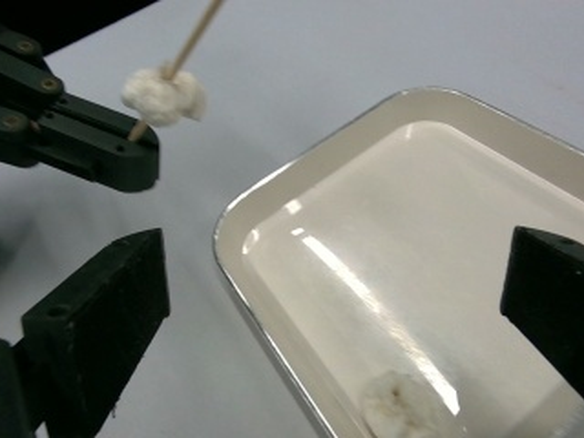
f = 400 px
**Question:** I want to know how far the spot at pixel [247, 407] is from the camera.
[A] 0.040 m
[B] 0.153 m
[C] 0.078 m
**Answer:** B

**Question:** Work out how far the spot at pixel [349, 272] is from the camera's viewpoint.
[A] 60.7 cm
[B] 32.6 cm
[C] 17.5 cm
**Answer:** C

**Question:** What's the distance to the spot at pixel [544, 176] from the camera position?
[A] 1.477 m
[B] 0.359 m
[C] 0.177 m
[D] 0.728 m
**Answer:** C

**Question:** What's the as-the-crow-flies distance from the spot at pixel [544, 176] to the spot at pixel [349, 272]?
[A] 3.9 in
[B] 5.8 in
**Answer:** A

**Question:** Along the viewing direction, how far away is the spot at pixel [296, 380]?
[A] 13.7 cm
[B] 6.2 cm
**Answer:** A

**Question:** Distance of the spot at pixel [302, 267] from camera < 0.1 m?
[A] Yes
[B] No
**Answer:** B

